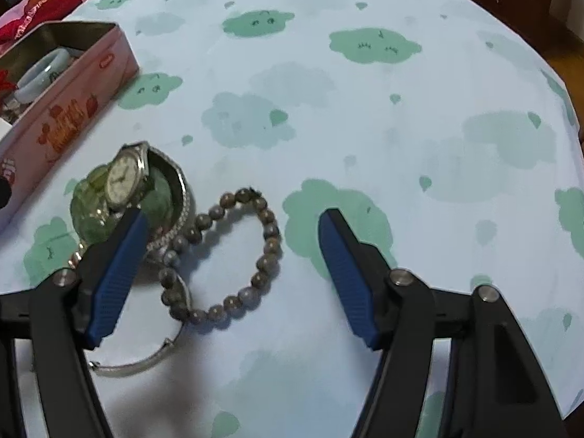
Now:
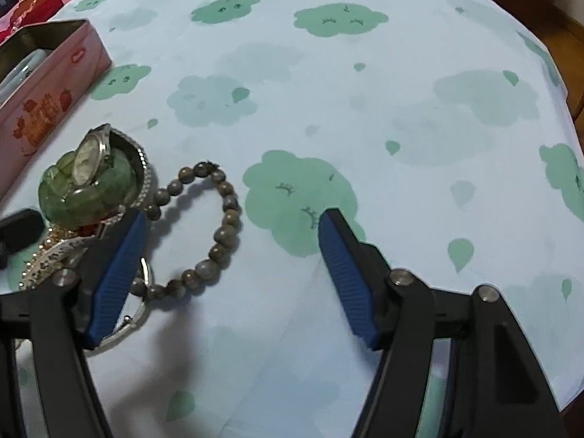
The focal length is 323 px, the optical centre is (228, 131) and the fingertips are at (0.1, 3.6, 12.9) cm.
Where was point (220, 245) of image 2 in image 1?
[262, 274]
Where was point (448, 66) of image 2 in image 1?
[477, 105]
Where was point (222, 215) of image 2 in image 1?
[263, 242]
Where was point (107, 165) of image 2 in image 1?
[147, 186]
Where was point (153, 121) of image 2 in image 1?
[188, 138]
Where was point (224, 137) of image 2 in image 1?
[262, 161]
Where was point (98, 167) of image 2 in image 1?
[137, 187]
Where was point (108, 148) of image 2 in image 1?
[147, 167]
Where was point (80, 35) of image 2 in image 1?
[109, 40]
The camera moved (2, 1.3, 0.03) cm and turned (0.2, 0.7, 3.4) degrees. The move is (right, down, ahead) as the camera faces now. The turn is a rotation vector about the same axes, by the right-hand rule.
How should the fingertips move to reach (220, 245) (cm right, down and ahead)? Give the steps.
Same point in image 1: (262, 274)
Lens distortion: too large to triangulate
Depth ≈ 13.0 cm
Right of the camera ≈ -0.4 cm
Down from the camera ≈ 4.8 cm
From the fingertips = (right, down, depth) - fingertips = (-0.4, 4.8, 13.0) - (0.1, 3.6, 12.9) = (-0.5, 1.2, 0.1) cm
If I closed now, would that point be between the fingertips? maybe
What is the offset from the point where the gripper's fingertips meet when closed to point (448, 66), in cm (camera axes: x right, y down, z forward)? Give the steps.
Same point in image 1: (477, 105)
Lens distortion: too large to triangulate
Depth ≈ 15.5 cm
Right of the camera ≈ 12.9 cm
Down from the camera ≈ -3.8 cm
From the fingertips = (right, down, depth) - fingertips = (12.9, -3.8, 15.5) - (0.1, 3.6, 12.9) = (12.8, -7.4, 2.6) cm
If I closed now, would that point be between the fingertips? no
